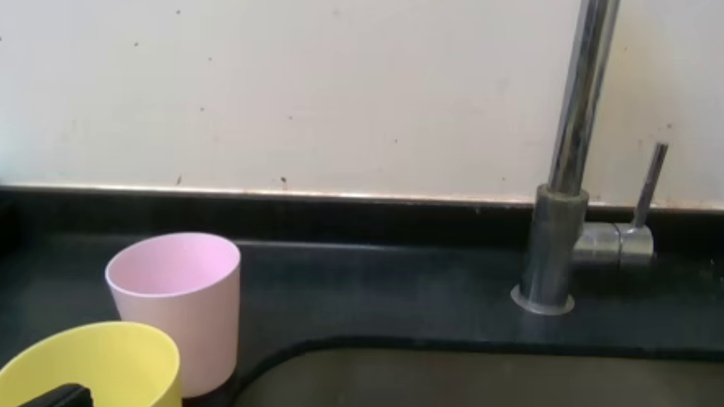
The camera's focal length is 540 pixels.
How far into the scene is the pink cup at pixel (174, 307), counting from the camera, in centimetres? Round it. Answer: It's 29 centimetres away.
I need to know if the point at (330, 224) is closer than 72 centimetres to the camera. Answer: yes
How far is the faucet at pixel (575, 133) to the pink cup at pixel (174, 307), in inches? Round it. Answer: My estimate is 11 inches.
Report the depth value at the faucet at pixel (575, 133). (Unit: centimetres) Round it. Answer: Depth: 37 centimetres.
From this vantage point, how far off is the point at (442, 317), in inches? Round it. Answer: That's 16 inches.
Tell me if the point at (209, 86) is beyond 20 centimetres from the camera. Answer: yes
